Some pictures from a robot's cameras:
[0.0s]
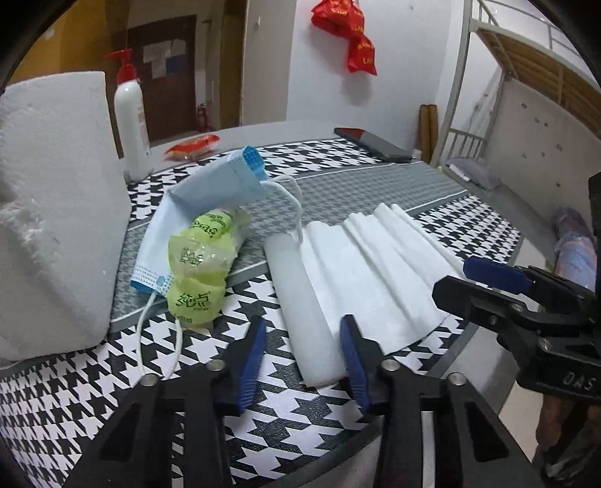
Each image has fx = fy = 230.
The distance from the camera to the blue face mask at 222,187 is 14 cm.
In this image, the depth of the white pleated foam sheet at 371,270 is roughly 16 cm.
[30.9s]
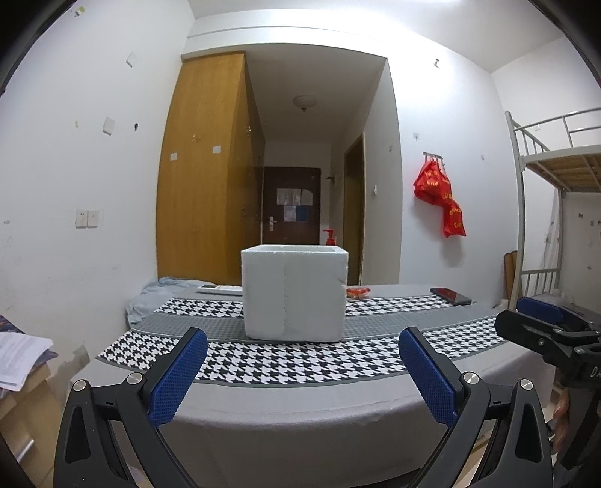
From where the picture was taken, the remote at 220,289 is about 67 cm away.
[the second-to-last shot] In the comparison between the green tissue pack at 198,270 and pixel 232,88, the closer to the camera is the green tissue pack at 198,270.
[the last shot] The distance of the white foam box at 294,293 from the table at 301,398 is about 18 cm.
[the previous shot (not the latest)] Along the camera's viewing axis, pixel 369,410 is 6 cm out.
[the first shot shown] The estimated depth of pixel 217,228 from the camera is 13 cm.
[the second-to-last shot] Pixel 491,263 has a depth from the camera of 13 cm.
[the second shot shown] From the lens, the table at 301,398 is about 25 cm away.
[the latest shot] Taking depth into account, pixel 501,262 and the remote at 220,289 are 247 cm apart.
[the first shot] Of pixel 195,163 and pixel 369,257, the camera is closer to pixel 369,257.
